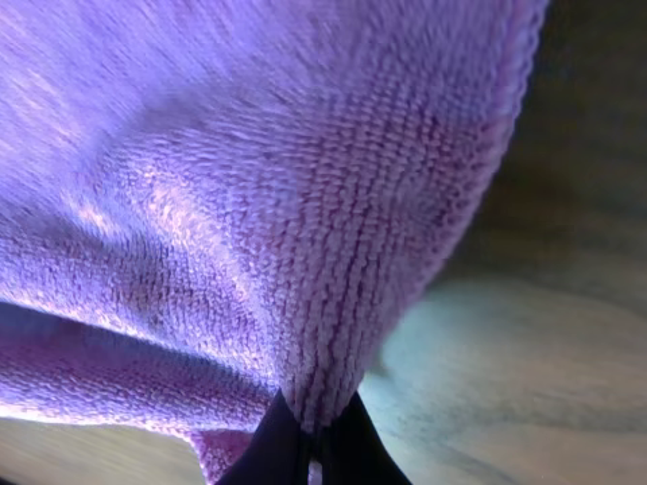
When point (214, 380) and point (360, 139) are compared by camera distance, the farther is point (214, 380).
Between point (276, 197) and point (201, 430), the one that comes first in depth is point (276, 197).
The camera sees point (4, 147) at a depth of 11.4 centimetres.
